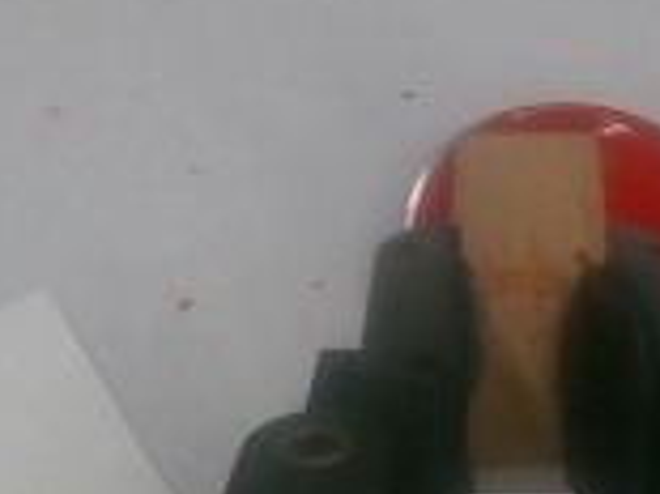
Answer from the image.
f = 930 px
Q1. Which lies at the greater depth: the surface at <249, 347> or the small tan wooden stamp at <525, 266>?
A1. surface at <249, 347>

Q2. Am I right that the surface at <351, 295> is closer to the camera than the surface at <628, 61>, or not?
A2. Yes

Q3. Give the 3D distance separating the surface at <117, 462> and the small tan wooden stamp at <525, 266>. Measure in inches. Just the number.
A3. 4.4

Q4. The surface at <117, 462> vs the surface at <538, 321>, which is nearer the lens?
A4. surface at <538, 321>

Q5. Report the depth value at the surface at <215, 304>. Measure in inches. Just the number.
A5. 7.9

Q6. If I'm looking through this camera, how far away is the surface at <312, 278> (inches)? Just the number.
A6. 8.0

Q7. What is the distance between the surface at <312, 278> and the surface at <538, 321>, measured point to point (inches)? Just the number.
A7. 4.3

